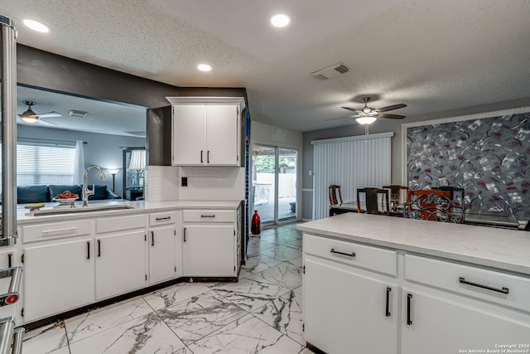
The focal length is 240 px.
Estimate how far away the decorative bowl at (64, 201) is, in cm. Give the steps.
Edges: (52, 199), (76, 201)
Actual span ≈ 24.2 cm
Apparent span = sqrt((76 - 52)^2 + (201 - 199)^2) = 24 px
Distance from the camera = focal length * actual span / apparent span = 240 * 24.2 / 24 = 242.0 cm
